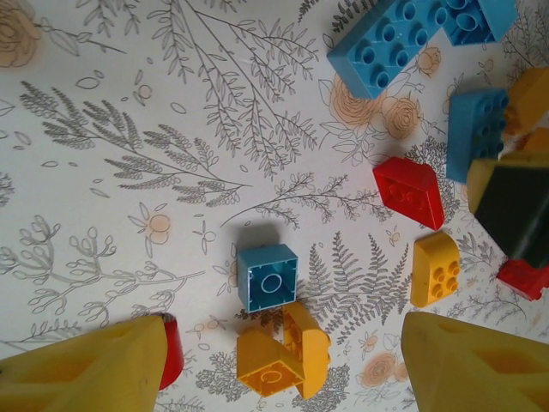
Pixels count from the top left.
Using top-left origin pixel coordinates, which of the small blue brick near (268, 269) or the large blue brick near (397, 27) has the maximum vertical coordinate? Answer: the small blue brick
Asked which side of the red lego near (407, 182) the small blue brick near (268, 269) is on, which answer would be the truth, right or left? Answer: left
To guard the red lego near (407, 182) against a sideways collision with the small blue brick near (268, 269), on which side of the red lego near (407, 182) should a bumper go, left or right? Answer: left
